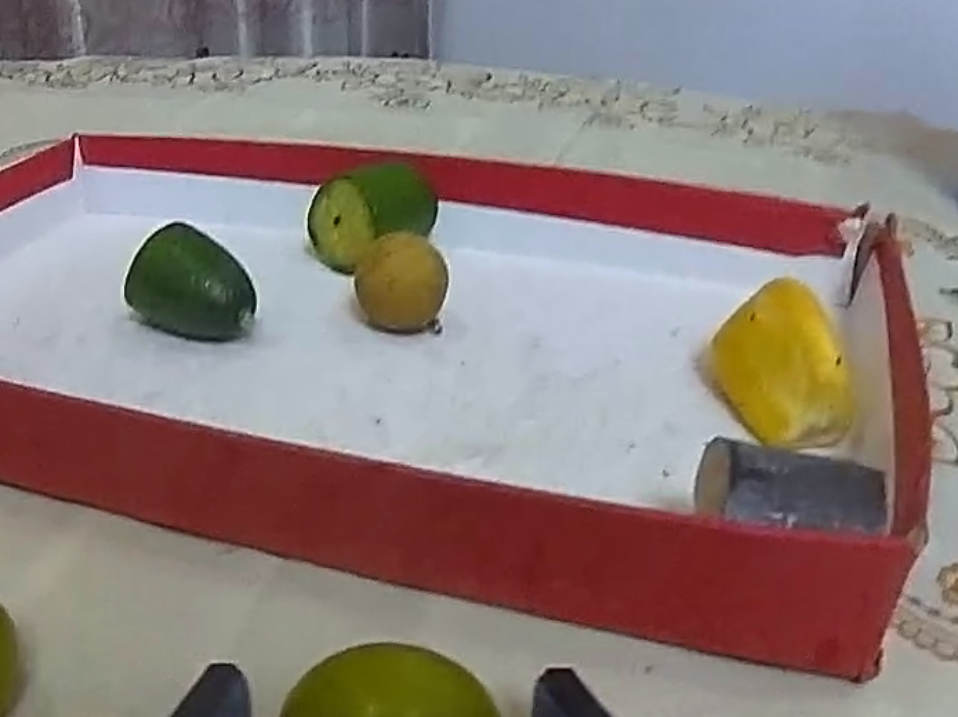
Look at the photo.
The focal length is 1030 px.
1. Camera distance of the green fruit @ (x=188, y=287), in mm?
about 296 millimeters
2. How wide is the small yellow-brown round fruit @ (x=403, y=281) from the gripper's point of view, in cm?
about 2.8 centimeters
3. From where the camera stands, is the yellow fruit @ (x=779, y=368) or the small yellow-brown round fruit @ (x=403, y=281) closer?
the yellow fruit
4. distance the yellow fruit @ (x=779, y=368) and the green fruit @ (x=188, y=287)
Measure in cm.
about 16.8 centimeters
